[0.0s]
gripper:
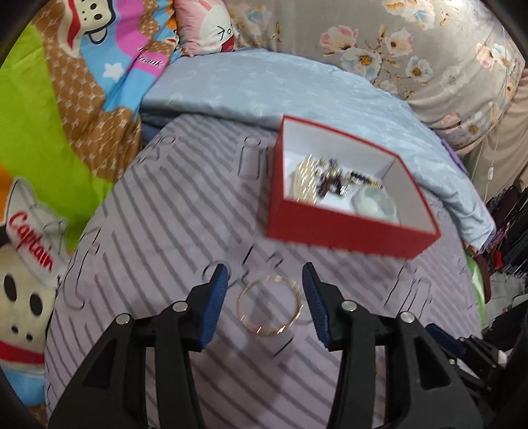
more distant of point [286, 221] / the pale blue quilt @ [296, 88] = pale blue quilt @ [296, 88]
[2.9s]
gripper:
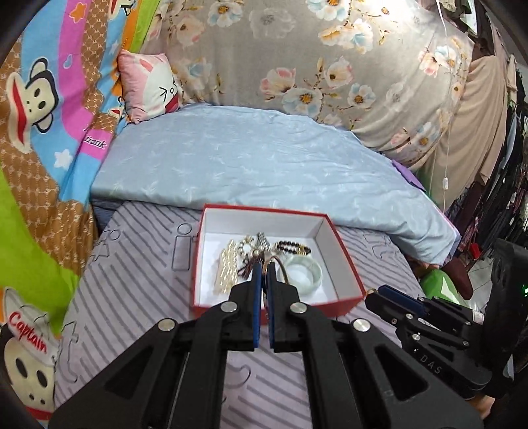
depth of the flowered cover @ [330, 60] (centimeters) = 76.7
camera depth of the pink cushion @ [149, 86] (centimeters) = 61.4
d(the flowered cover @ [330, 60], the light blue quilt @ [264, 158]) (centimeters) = 73.1
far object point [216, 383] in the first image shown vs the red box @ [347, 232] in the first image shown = red box @ [347, 232] in the first image shown
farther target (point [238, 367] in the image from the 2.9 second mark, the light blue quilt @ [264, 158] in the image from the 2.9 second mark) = light blue quilt @ [264, 158] in the image from the 2.9 second mark
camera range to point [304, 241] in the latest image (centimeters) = 39.6
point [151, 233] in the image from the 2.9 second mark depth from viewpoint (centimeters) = 32.4
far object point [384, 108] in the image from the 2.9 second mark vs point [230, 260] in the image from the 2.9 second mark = point [384, 108] in the image from the 2.9 second mark
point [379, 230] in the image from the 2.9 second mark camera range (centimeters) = 48.1
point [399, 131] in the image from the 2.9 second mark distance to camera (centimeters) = 93.6
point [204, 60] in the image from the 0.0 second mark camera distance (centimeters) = 53.8
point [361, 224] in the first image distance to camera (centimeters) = 18.0
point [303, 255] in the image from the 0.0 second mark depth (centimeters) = 21.1
